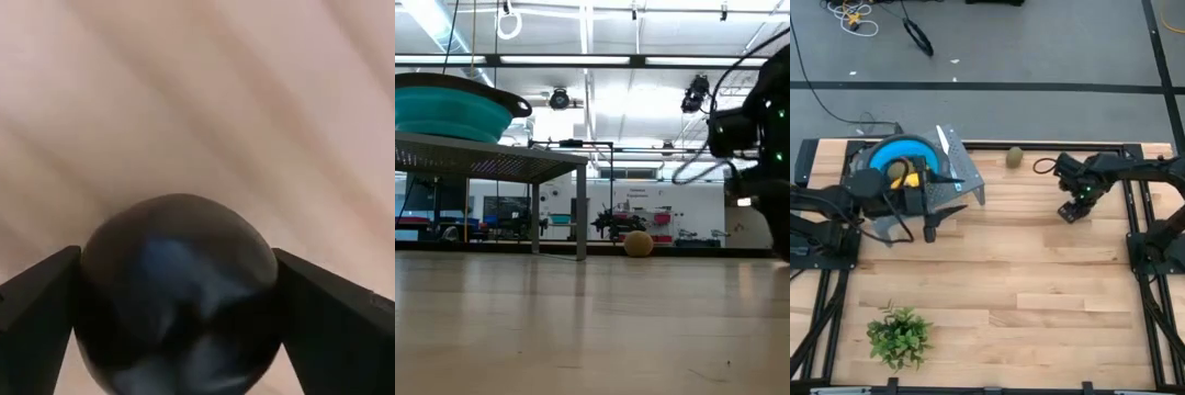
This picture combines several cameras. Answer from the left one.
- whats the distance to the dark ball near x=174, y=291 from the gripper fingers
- 2.9 cm
